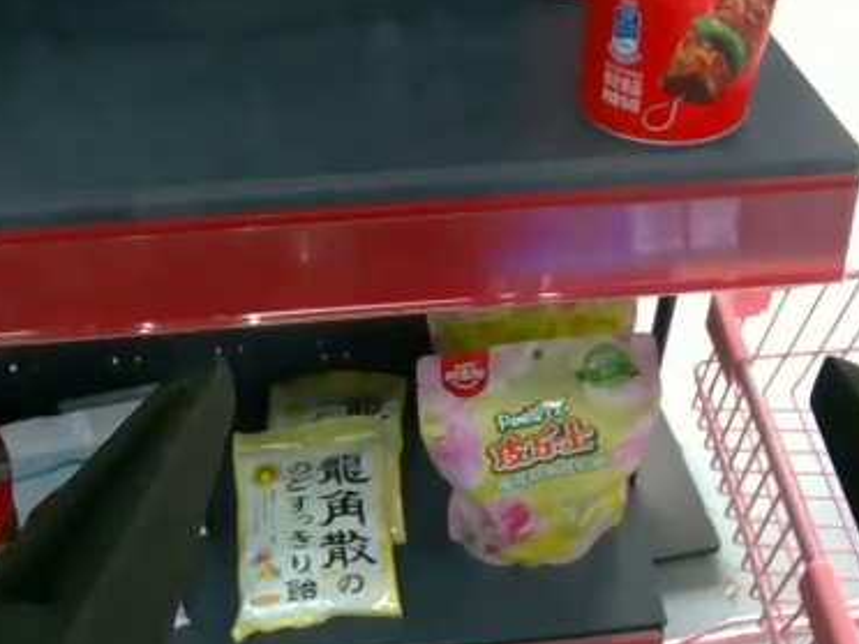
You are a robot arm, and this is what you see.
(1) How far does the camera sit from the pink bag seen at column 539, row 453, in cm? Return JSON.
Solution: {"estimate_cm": 55.9}
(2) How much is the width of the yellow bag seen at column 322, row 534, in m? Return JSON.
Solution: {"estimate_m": 0.126}
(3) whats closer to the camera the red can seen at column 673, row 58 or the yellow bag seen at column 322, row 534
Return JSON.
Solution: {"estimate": "red can"}
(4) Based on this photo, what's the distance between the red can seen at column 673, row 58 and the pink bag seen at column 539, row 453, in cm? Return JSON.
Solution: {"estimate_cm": 33.3}
